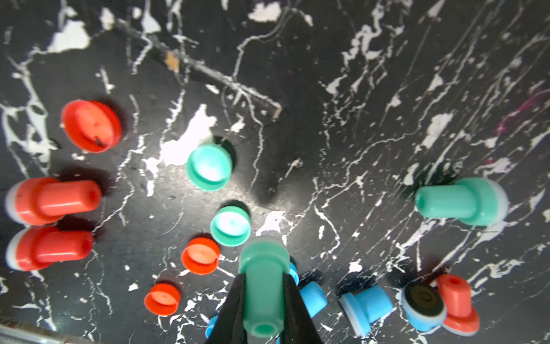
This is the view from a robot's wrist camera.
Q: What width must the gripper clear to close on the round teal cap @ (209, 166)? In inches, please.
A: 1.0 in.
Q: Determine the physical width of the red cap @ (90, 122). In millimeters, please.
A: 29 mm.
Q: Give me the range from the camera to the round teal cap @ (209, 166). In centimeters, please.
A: 11.8 cm.
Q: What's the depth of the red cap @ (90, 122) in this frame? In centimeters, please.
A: 10.9 cm.
